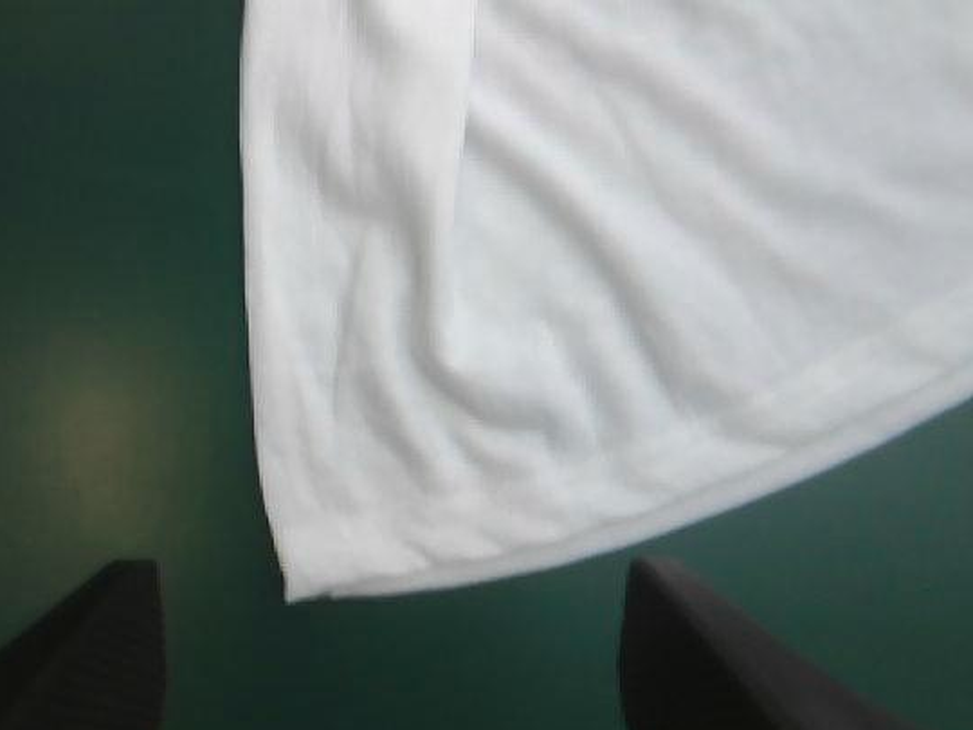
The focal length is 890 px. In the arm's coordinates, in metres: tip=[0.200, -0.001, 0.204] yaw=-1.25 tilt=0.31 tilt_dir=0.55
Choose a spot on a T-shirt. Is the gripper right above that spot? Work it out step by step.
T-shirt: at (595, 271)
Where the gripper would land: (427, 465)
Error right in the picture ≈ 0.050 m
Error up in the picture ≈ 0.054 m
Picture right, in the arm's axes = (cos(yaw), sin(yaw)) = (cos(-1.25), sin(-1.25)) = (0.315, -0.949)
Picture up, in the arm's axes = (-sin(yaw), cos(yaw)) = (0.949, 0.315)
Move = error right × picture right + error up × picture up = 0.050 × (0.315, -0.949) + 0.054 × (0.949, 0.315) = (0.067, -0.030) m
Goal = tip + move = (0.200, -0.001) + (0.067, -0.030) = (0.267, -0.031) m
Distance to move = √(0.067² + (-0.030)²) = 0.073 m
Lined up (within 0.02 m)? 0.073 ≥ 0.02, so no
